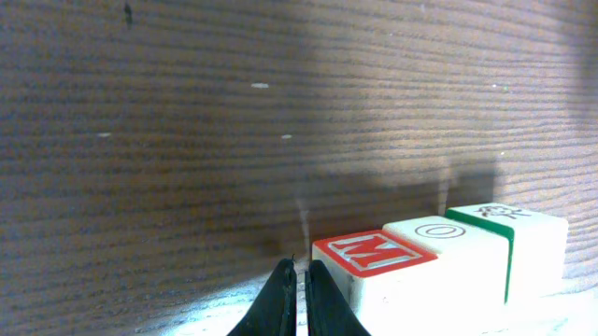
(1) Say whether the arm needs to shift left or right to align with the white green-marked wooden cube at (534, 230).
Solution: right
(2) Robot self-check: advance 4 cm in gripper direction; still short of the white green-marked wooden cube at (534, 230)?
Solution: nope
